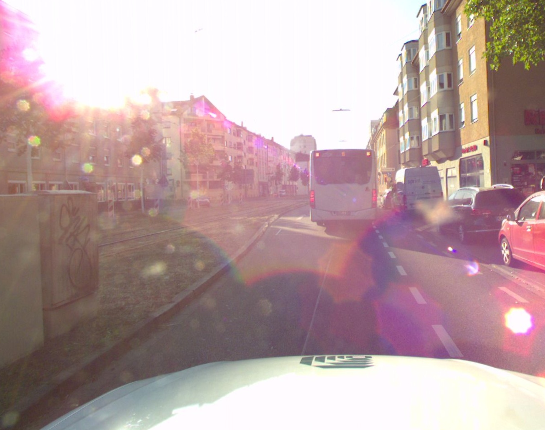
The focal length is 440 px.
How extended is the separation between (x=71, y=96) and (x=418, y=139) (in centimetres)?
3057

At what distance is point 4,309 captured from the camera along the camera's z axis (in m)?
3.95

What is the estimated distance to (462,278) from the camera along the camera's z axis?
7290mm

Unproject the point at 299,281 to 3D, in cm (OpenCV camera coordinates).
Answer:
(50, 112, 760)

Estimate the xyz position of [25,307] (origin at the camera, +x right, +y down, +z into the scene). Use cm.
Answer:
(-209, 78, 420)

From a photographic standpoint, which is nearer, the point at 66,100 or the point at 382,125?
the point at 66,100

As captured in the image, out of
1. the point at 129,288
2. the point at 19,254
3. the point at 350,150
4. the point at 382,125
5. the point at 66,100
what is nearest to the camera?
the point at 19,254

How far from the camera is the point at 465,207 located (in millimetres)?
10666

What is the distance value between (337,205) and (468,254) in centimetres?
682

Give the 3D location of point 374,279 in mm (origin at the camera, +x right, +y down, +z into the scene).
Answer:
(1781, 1098, 7480)

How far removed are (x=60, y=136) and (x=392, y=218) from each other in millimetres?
16360

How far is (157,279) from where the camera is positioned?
24.8 feet

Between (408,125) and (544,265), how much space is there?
121 ft

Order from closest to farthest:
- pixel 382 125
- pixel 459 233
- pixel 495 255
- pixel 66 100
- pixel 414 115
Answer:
pixel 495 255
pixel 459 233
pixel 66 100
pixel 414 115
pixel 382 125

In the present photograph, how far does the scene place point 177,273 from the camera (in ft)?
26.3

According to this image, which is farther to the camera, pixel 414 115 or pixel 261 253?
pixel 414 115

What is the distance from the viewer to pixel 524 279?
6.81 metres

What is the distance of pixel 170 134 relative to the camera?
264 feet

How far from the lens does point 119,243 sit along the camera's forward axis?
15064 millimetres

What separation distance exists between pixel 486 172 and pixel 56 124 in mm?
21013

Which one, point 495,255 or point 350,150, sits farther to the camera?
point 350,150

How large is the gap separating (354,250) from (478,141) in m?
16.4

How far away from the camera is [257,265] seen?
9.49 meters
